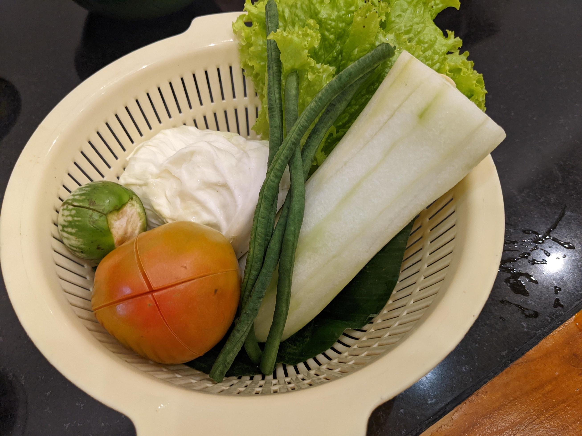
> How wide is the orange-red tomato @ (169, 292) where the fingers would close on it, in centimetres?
6.8 centimetres.
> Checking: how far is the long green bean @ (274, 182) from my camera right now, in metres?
0.194 metres.
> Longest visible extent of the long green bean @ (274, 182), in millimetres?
171 millimetres.
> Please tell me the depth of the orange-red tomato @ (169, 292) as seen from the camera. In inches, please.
7.5 inches.
